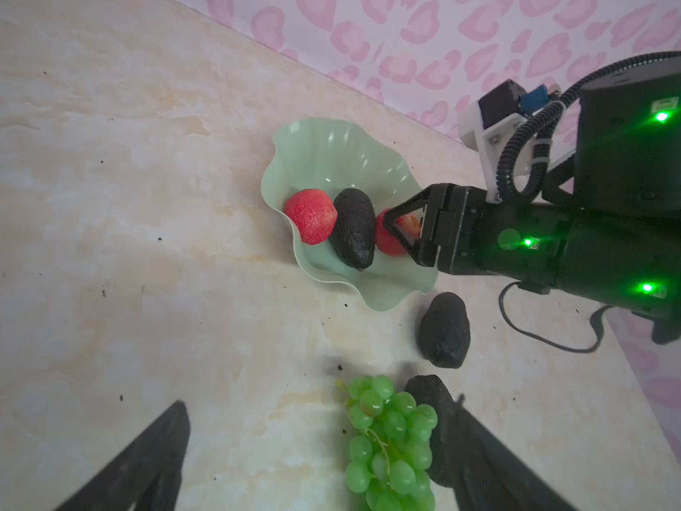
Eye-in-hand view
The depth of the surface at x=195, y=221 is 10.7 in.
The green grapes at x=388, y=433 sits 9.2 in from the camera.
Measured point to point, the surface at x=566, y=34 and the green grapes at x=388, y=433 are 27.2 in apart.
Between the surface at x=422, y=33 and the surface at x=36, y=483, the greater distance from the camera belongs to the surface at x=422, y=33.
